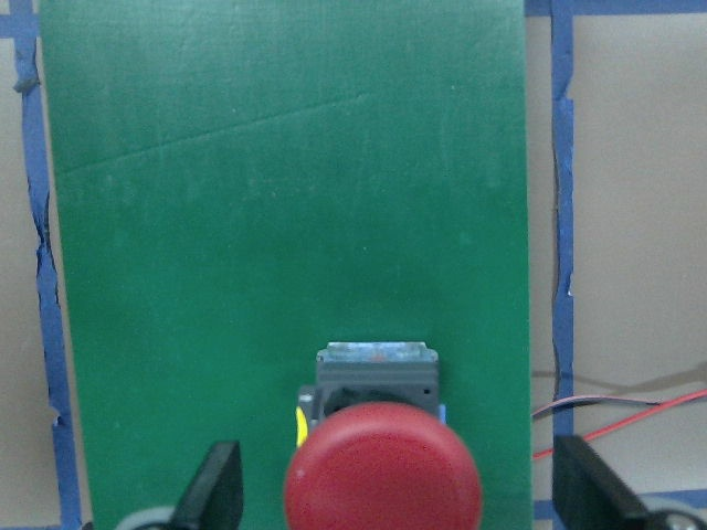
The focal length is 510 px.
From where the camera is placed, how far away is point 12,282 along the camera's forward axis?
0.238 meters

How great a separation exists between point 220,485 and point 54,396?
16.1cm

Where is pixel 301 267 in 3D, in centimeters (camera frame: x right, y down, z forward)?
(-1.7, 0.0, 16.6)

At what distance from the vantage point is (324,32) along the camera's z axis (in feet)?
0.524

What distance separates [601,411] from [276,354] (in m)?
0.167

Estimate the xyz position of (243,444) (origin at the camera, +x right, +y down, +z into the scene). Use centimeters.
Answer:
(-3.7, 5.9, 17.1)

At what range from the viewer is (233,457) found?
13.9 centimetres

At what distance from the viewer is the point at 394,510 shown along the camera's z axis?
0.132 meters

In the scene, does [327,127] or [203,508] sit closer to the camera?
[203,508]

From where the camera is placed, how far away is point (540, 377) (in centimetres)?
24.2

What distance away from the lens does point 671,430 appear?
245 millimetres

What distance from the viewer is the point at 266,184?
6.44 inches

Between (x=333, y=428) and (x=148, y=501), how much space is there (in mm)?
81

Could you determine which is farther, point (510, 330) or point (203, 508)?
point (510, 330)

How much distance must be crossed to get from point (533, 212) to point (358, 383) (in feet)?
0.419

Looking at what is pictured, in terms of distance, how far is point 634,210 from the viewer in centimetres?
23.5

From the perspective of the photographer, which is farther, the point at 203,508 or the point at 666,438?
the point at 666,438

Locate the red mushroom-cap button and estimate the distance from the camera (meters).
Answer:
(381, 469), 0.132 meters
